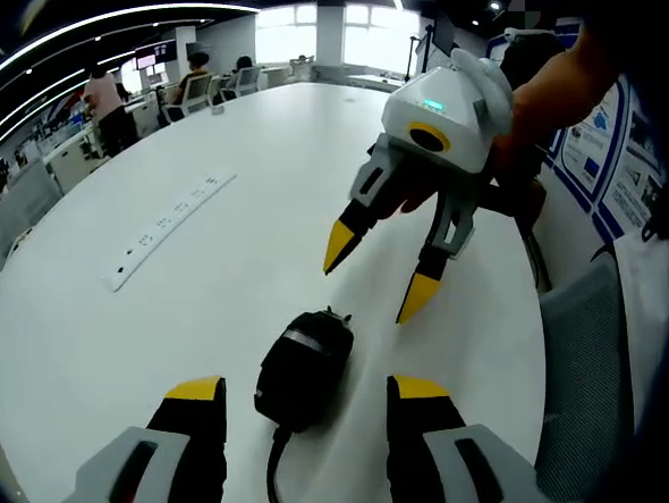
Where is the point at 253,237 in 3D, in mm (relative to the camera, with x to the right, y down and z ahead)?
(-106, -18, 303)

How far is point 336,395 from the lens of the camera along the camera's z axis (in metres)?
0.182

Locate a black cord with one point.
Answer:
(271, 474)

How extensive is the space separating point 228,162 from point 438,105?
1.507 ft

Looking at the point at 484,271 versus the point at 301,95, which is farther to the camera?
the point at 301,95

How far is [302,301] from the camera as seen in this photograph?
0.246 metres

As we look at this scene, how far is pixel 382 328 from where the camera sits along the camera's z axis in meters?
0.232

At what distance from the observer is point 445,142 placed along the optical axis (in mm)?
123

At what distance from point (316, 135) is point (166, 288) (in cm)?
52.6

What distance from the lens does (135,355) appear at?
170 millimetres

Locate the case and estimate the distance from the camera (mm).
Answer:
[303, 365], 123 mm

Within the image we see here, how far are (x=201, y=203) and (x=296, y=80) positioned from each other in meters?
4.835

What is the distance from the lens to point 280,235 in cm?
31.1

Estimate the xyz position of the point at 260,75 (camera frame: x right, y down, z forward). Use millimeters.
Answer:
(-1120, -2843, 2975)

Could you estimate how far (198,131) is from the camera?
627 mm

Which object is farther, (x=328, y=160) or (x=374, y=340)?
(x=328, y=160)

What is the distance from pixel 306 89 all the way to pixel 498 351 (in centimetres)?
157.0

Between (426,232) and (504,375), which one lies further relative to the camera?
(426,232)

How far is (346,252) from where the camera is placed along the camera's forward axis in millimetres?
211
